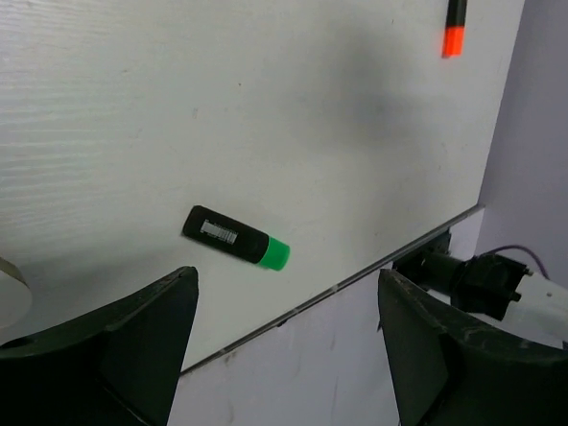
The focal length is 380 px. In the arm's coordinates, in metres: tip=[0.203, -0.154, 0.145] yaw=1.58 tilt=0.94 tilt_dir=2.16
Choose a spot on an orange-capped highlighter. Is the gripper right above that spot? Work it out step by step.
Orange-capped highlighter: pixel (455, 23)
Spot straight below the gripper: (127, 202)
Gap right in the picture: about 0.413 m
Gap up in the picture: about 0.121 m
Picture right, in the arm's axes = (cos(yaw), sin(yaw)) = (cos(1.58), sin(1.58)) = (-0.009, 1.000)
Picture up, in the arm's axes = (-sin(yaw), cos(yaw)) = (-1.000, -0.009)
Move = gap right * picture right + gap up * picture up = 0.413 * (-0.009, 1.000) + 0.121 * (-1.000, -0.009) = (-0.125, 0.412) m
Goal = tip + move = (0.203, -0.154) + (-0.125, 0.412) = (0.078, 0.258) m
Length of the move = sqrt((-0.125)^2 + 0.412^2) = 0.431 m
Lined up (within 0.02 m)? 0.431 >= 0.02, so no
